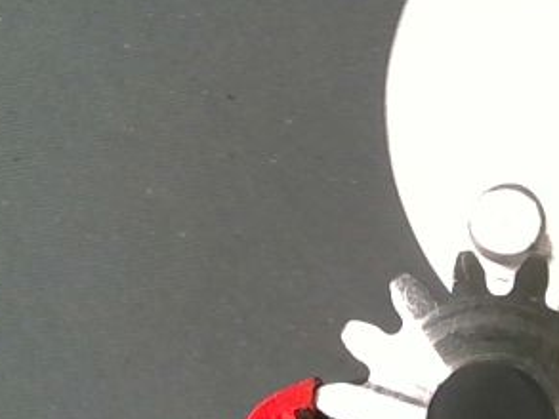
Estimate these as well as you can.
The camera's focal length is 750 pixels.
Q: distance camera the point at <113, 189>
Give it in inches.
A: 7.0in or so.
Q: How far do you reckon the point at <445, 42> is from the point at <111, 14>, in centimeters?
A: The distance is about 8.2cm.
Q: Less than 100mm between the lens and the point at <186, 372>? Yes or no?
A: no
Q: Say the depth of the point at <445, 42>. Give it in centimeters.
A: Depth: 15.5cm.
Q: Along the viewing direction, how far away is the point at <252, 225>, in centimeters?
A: Estimated at 16.7cm.
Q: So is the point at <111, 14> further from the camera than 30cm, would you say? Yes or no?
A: no
